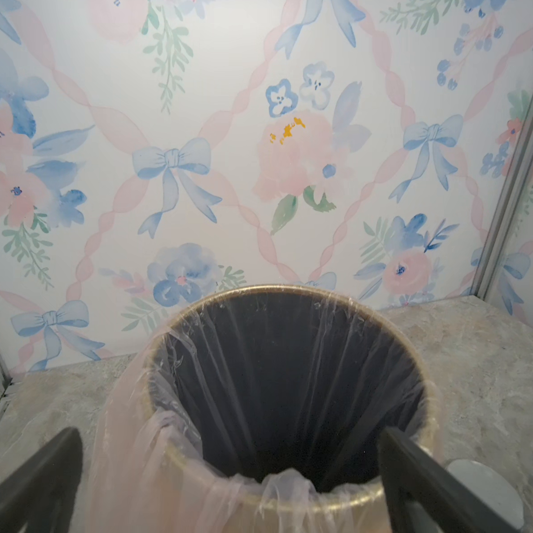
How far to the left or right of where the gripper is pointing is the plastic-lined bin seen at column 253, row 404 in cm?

1.9 cm right

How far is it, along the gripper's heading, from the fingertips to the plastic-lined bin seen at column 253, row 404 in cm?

roughly 18.0 cm

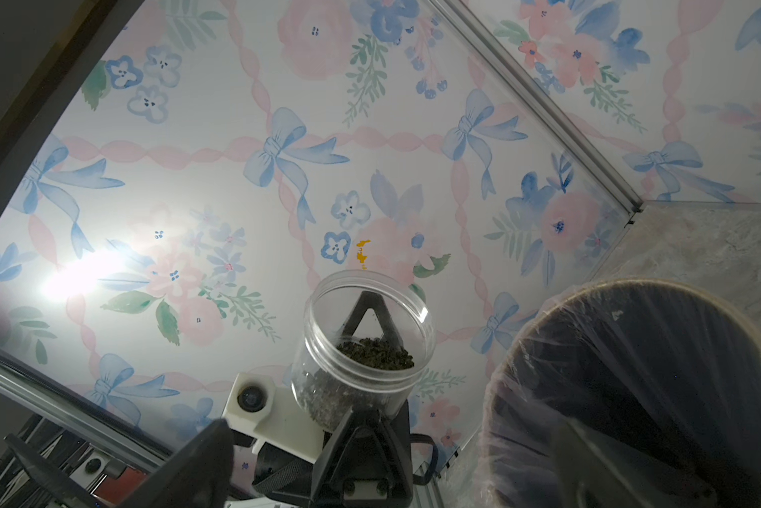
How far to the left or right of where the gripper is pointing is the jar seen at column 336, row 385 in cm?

3.8 cm left

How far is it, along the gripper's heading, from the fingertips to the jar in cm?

roughly 7.6 cm

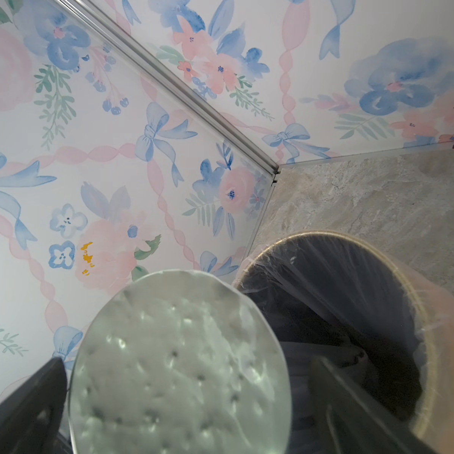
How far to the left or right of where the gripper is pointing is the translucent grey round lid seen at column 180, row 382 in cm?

0.5 cm left

